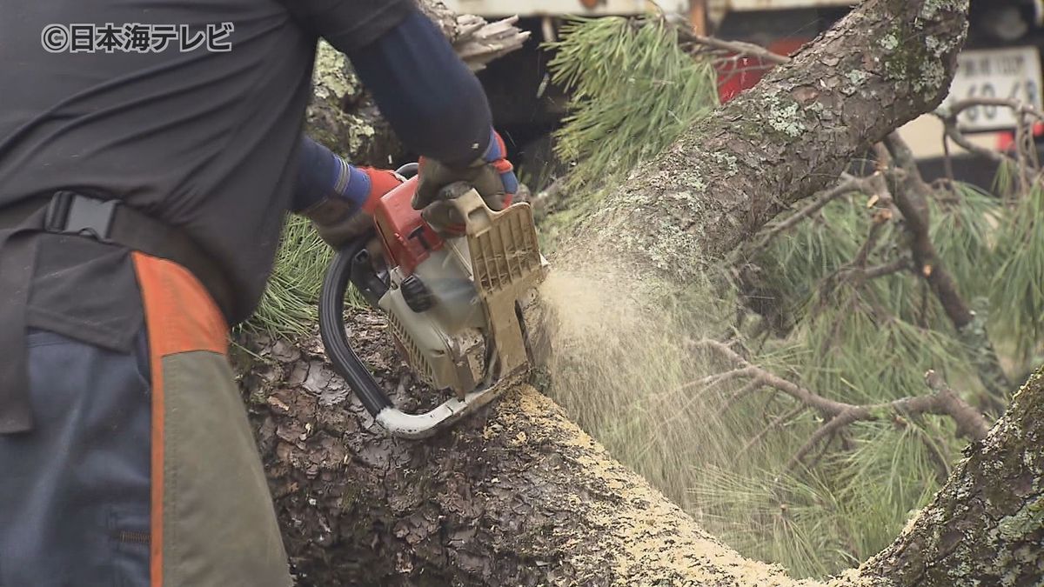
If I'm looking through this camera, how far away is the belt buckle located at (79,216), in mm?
1528

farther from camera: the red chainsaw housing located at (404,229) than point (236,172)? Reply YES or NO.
YES

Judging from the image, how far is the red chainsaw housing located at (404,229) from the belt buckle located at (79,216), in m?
0.445

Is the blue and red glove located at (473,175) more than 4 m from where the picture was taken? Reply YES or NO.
NO

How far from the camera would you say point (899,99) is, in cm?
227.6

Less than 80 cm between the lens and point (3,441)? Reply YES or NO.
NO

